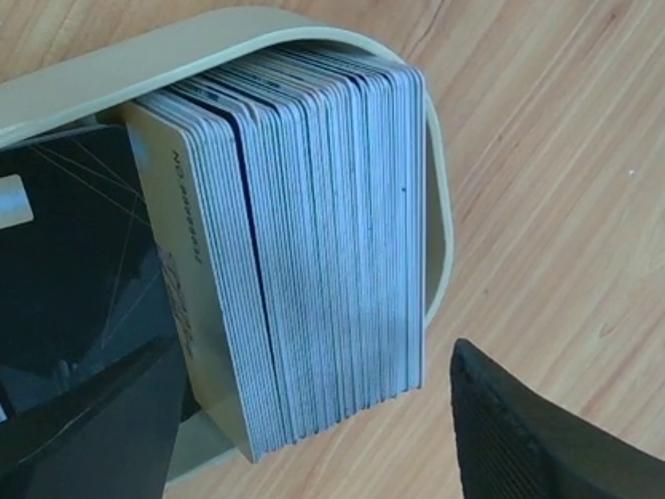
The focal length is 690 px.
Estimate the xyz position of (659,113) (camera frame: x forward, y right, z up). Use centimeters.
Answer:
(26.3, 12.6, 5.2)

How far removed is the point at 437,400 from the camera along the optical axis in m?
0.281

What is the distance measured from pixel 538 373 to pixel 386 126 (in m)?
0.199

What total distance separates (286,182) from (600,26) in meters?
0.151

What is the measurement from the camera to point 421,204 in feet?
0.501

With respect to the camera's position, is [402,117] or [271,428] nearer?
[402,117]

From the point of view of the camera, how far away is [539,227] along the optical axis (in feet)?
0.857

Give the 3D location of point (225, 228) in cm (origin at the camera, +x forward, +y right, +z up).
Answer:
(13.4, -2.1, 0.4)

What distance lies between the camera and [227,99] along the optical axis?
128 mm

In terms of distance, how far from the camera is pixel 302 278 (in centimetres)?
14.8

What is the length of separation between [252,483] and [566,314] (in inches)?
5.84

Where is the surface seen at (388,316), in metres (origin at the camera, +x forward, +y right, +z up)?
(0.164, 0.013, -0.016)

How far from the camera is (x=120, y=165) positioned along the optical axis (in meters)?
0.151

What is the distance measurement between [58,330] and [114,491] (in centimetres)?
6.6

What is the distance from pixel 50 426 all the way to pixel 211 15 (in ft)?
0.342

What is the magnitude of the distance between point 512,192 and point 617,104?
0.169ft

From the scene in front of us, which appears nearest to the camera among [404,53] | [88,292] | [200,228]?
[200,228]

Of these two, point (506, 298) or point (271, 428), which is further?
point (506, 298)

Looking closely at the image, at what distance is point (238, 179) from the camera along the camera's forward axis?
5.16 inches

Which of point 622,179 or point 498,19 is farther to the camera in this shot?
point 622,179

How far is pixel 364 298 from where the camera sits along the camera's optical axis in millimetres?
158

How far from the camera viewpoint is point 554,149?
0.808ft

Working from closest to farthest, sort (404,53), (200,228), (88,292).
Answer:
(200,228) → (88,292) → (404,53)
